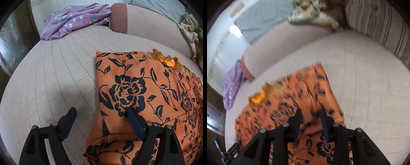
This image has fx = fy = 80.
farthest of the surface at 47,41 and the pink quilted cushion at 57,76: surface at 47,41
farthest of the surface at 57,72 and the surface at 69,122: surface at 57,72
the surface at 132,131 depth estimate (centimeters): 9.1
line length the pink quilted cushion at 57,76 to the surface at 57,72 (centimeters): 1.4
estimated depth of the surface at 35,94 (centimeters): 14.0
